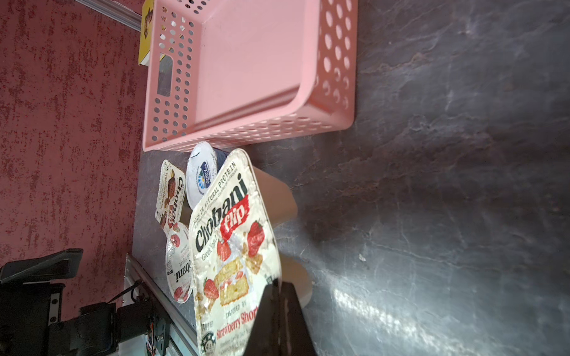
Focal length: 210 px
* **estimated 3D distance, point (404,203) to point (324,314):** 11.5cm
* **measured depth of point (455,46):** 14.0cm
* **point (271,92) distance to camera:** 25.3cm
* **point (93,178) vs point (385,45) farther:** point (93,178)
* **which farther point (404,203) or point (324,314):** point (324,314)
